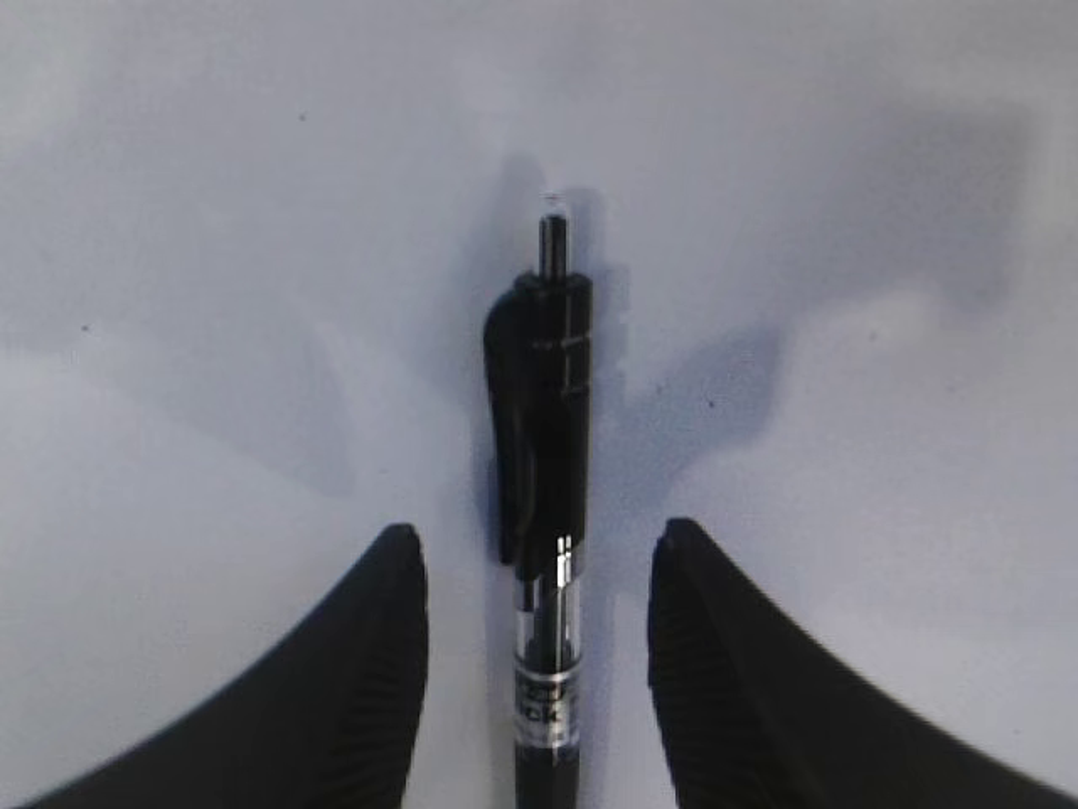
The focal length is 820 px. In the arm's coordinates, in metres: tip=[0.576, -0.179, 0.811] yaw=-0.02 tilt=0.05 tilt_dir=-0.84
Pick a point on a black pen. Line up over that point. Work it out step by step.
Black pen: pixel (548, 407)
Where the gripper would land: (532, 516)
Gap right in the picture ≈ 0.003 m
Gap up in the picture ≈ 0.019 m
Picture right, in the arm's axes = (cos(yaw), sin(yaw)) = (cos(-0.02), sin(-0.02)) = (1.000, -0.020)
Picture up, in the arm's axes = (-sin(yaw), cos(yaw)) = (0.020, 1.000)
Move = gap right · picture right + gap up · picture up = 0.003 · (1.000, -0.020) + 0.019 · (0.020, 1.000) = (0.003, 0.019) m
Goal = tip + move = (0.576, -0.179) + (0.003, 0.019) = (0.579, -0.160) m
Distance to move = √(0.003² + 0.019²) = 0.019 m
Lined up before the move (within 0.02 m)? 0.019 < 0.02, so yes
